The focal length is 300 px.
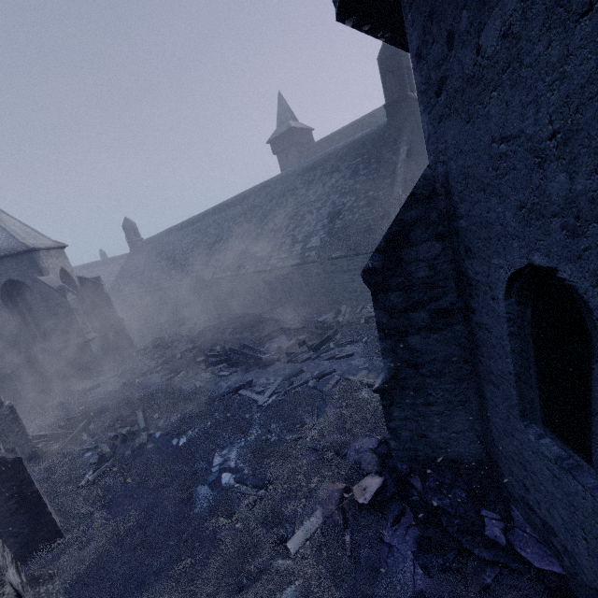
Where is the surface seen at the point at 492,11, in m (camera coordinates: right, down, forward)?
(1.42, -2.10, 2.18)

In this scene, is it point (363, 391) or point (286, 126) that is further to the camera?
point (286, 126)

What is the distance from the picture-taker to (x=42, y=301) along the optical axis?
1577 centimetres

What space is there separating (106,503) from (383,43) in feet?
73.4

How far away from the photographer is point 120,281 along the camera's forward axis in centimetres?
4172

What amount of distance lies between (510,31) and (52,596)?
19.9 ft

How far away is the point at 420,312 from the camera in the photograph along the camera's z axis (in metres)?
4.05

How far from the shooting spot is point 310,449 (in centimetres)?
666

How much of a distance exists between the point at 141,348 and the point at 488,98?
20.4m

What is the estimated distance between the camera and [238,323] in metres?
17.8

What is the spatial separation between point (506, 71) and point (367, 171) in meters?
15.6

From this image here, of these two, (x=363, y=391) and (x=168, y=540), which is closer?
(x=168, y=540)

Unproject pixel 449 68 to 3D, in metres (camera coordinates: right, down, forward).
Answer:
(1.45, -2.21, 2.87)

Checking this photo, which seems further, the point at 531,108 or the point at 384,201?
the point at 384,201

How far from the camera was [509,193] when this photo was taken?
2.53 m

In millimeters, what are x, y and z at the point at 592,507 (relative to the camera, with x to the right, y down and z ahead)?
(2538, 1803, 2582)

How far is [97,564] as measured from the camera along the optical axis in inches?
210

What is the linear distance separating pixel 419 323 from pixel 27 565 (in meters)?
8.38

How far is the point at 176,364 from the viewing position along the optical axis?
572 inches

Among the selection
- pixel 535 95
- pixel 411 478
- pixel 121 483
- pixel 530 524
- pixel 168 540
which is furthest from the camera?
pixel 121 483

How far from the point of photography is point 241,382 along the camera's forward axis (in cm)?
1114

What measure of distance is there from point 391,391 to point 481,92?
381 cm

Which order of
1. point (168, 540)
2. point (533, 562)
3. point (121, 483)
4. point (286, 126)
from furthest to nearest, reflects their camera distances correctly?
1. point (286, 126)
2. point (121, 483)
3. point (168, 540)
4. point (533, 562)
